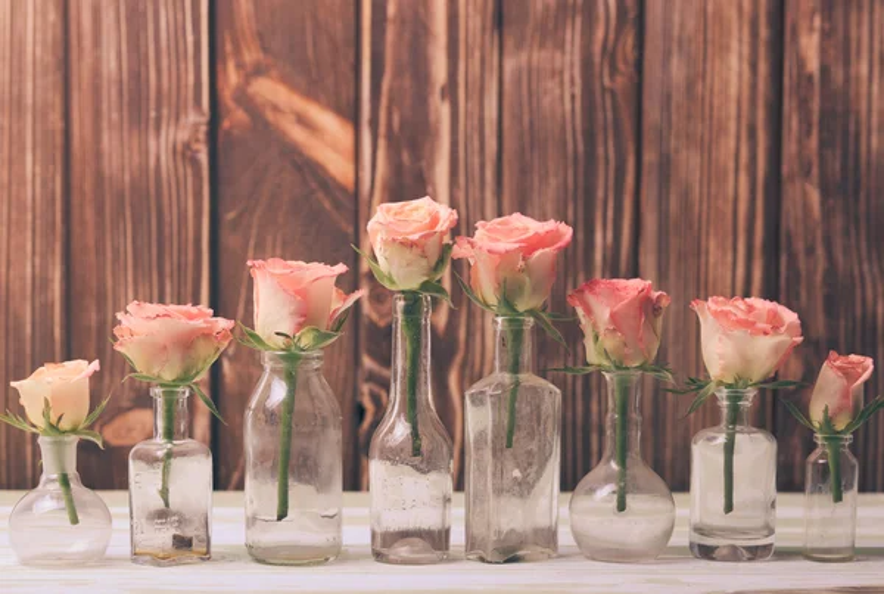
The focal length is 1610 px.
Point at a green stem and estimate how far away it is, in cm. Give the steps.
Location: (286, 438)
Edge pixels: (280, 521), (292, 355)
Span in the image = sqrt((292 - 280)^2 + (521 - 355)^2) = 166 px
Actual span: about 8.0 cm
Distance from the camera = focal length * actual span / span in the image = 1610 * 8.0 / 166 = 77.6 cm
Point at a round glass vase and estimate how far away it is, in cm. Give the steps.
Location: (293, 463)
Edge pixels: (290, 353), (293, 563)
Span in the image = sqrt((293 - 290)^2 + (563 - 353)^2) = 210 px
Actual span: about 10.3 cm
Distance from the camera = focal length * actual span / span in the image = 1610 * 10.3 / 210 = 79.0 cm
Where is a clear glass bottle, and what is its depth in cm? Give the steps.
Location: (410, 453)
Edge pixels: (410, 294), (410, 562)
Span in the image = 562 - 294 = 268 px
Actual span: about 13.1 cm
Distance from the camera = focal length * actual span / span in the image = 1610 * 13.1 / 268 = 78.7 cm
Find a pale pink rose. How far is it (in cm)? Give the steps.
Location: (171, 339)
Edge pixels: (114, 335), (227, 342)
Span in the image = sqrt((227 - 114)^2 + (342 - 335)^2) = 113 px
Actual span: about 5.4 cm
Distance from the camera = focal length * actual span / span in the image = 1610 * 5.4 / 113 = 76.9 cm
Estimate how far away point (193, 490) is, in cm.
78.1
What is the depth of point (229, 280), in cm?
99.4
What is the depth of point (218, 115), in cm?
99.2
